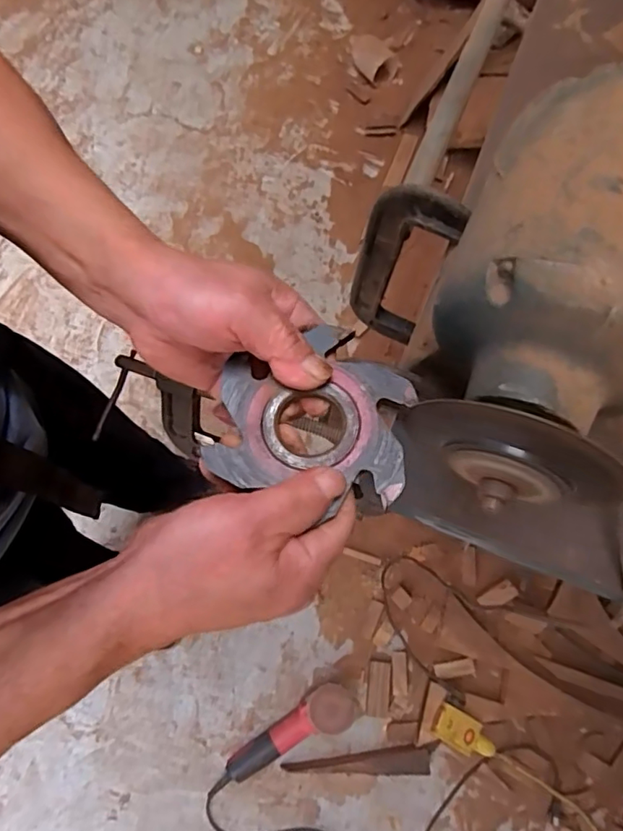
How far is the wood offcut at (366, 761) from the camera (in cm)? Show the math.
Edges: (281, 763), (430, 763)
Actual span ≈ 30.4 cm
Span in the image = 430 - 281 = 149 px
Focal length ≈ 540 px
Depth = focal length · actual span / span in the image = 540 · 30.4 / 149 = 110.2 cm
